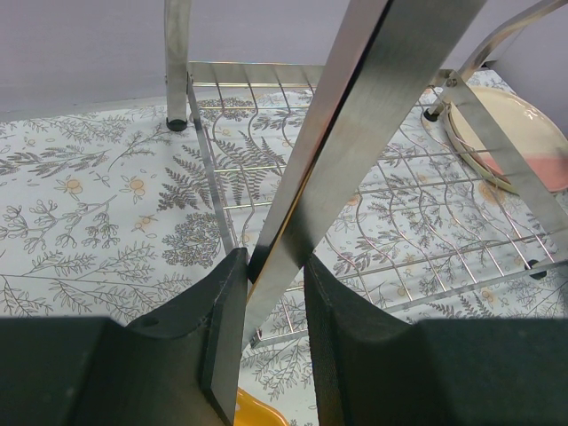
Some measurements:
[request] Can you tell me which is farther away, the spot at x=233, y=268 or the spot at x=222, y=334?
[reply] spot at x=233, y=268
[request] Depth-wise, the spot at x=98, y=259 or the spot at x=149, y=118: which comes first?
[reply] spot at x=98, y=259
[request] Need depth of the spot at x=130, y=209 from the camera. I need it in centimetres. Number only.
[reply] 33.4
